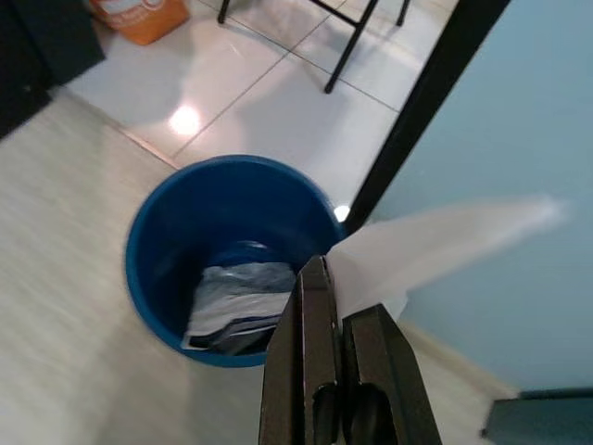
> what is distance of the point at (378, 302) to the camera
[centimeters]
8.0 cm
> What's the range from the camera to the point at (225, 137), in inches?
37.0 in
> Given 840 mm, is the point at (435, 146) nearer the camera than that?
yes
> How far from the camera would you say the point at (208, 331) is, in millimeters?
476 mm
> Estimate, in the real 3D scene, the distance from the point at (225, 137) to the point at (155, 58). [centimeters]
31.8 cm
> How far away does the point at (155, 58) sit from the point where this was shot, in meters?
1.018 m
